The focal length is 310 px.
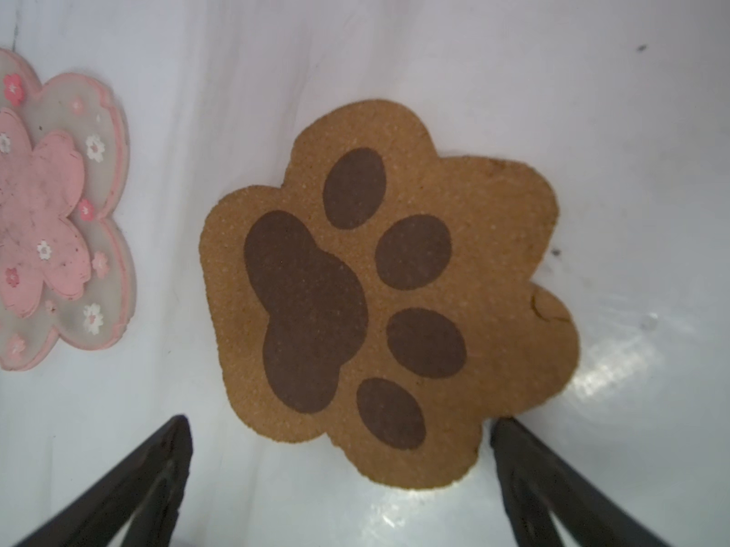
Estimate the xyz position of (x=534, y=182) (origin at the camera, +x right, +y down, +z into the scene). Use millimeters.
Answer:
(47, -24, 89)

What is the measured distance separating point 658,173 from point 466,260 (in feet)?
0.166

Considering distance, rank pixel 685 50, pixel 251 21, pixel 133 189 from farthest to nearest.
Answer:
pixel 133 189 > pixel 251 21 > pixel 685 50

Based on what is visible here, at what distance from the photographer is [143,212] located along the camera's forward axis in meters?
0.126

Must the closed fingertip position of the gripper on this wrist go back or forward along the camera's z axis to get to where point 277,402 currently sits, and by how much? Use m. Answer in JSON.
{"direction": "forward", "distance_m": 0.021}

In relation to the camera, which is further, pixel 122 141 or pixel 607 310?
pixel 122 141

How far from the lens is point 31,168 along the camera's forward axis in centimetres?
13.7

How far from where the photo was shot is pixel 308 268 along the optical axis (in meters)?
0.106

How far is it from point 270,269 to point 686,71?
0.126 metres

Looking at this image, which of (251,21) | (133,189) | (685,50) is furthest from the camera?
(133,189)

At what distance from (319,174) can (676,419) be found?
12.0 centimetres

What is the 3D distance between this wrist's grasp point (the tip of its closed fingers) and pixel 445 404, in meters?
0.036

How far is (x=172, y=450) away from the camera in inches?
3.27

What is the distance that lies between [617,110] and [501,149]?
0.092 ft

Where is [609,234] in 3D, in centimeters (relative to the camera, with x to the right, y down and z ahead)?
(6.6, -1.0, 8.9)

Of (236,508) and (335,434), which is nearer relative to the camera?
(335,434)

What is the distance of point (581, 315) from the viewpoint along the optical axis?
0.094m

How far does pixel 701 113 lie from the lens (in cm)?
8.1

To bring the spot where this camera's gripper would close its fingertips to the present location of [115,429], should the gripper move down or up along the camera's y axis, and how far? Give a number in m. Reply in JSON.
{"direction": "down", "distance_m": 0.028}

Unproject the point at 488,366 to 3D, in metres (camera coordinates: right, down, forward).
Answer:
(0.036, 0.026, 0.097)

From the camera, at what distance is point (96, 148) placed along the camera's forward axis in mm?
126

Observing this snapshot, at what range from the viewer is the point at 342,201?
100 millimetres

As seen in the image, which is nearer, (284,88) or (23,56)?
(284,88)

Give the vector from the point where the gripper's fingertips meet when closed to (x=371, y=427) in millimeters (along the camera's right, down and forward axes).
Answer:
(11, 4, 12)

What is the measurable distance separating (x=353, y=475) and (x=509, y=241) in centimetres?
9.5

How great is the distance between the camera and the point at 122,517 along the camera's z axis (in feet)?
0.212
